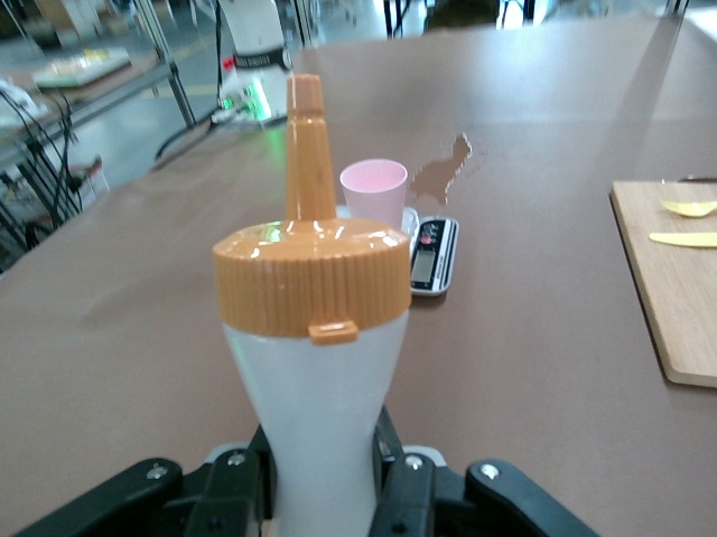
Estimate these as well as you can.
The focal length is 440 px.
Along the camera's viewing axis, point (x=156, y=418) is 42.4cm out.
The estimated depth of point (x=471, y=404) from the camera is 39.2cm.
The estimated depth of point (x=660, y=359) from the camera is 39.8cm.
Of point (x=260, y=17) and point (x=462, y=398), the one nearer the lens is point (x=462, y=398).
